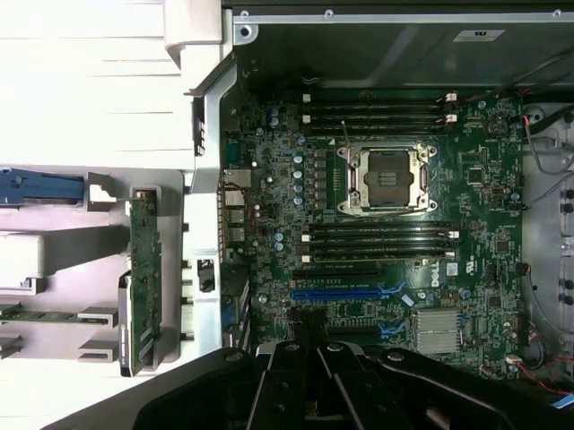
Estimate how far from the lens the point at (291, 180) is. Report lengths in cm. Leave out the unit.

35.7

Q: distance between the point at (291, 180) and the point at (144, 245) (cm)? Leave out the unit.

15.3

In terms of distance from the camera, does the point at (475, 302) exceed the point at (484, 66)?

yes

